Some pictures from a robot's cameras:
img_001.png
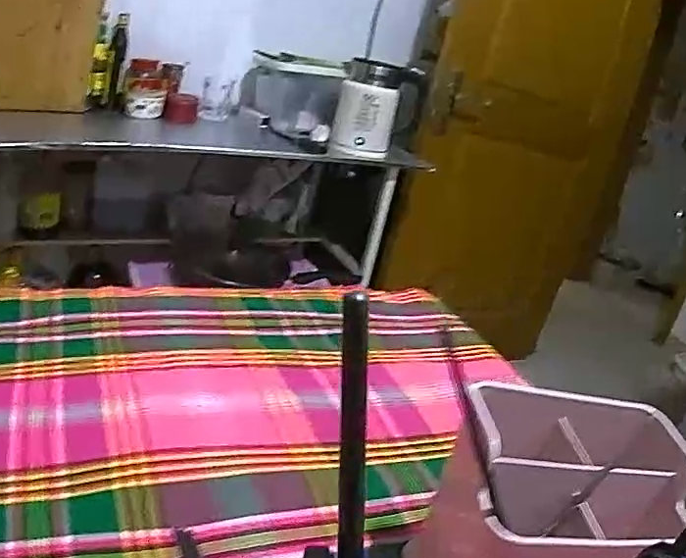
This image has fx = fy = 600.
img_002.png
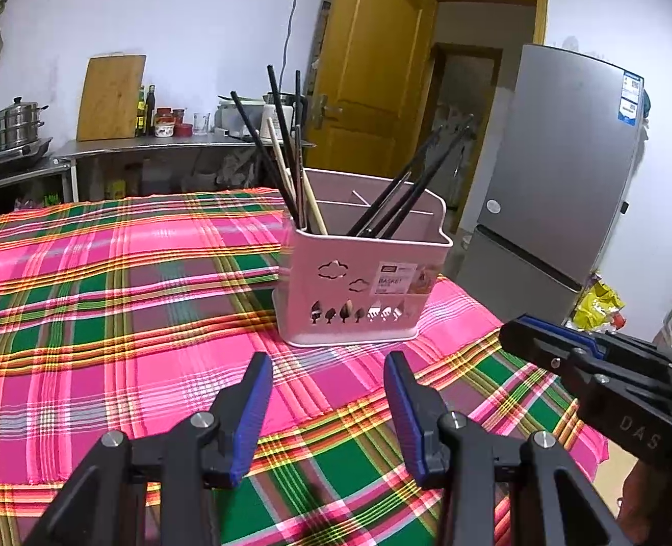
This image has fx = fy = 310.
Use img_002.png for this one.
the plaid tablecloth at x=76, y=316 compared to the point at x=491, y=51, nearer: plaid tablecloth at x=76, y=316
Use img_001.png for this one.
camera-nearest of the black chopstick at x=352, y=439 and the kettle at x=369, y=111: black chopstick
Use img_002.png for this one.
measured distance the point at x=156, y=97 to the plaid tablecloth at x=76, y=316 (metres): 1.50
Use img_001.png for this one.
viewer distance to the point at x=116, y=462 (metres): 0.39
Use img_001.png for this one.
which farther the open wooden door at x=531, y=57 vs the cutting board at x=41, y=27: open wooden door
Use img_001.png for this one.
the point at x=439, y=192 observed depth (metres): 1.72
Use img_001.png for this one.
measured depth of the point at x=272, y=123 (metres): 1.58
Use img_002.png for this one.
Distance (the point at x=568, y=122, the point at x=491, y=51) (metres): 2.30
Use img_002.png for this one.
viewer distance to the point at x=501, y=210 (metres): 1.02
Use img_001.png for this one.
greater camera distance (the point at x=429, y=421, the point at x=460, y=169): point at x=460, y=169
